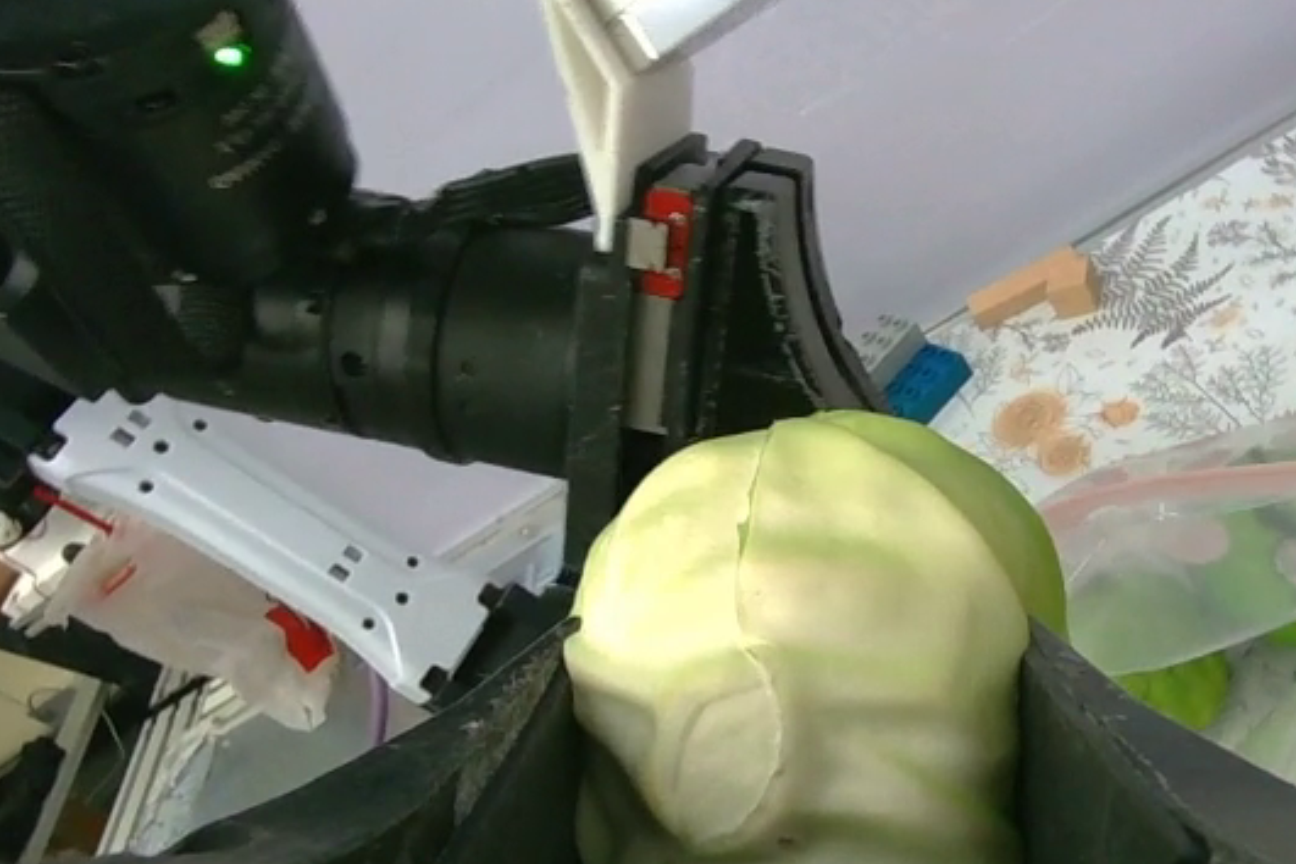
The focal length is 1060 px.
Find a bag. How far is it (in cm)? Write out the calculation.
Position in the image: (145, 586)
Endpoints: (69, 571), (335, 669)
Size in pixels = sqrt((335 - 69)**2 + (669 - 571)**2) = 283 px
Actual size ~ 19.5 cm
Depth = focal length * actual size / size in pixels = 1060 * 19.5 / 283 = 73.0 cm
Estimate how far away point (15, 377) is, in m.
0.431
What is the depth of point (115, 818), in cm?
89.7
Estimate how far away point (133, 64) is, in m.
0.160
